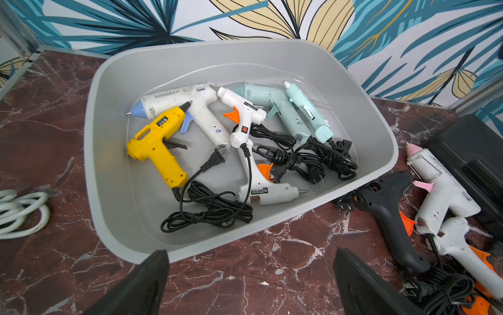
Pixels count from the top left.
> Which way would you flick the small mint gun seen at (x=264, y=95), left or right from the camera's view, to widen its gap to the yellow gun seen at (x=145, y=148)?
right
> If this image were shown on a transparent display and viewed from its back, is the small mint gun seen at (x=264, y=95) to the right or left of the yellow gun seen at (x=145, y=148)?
left
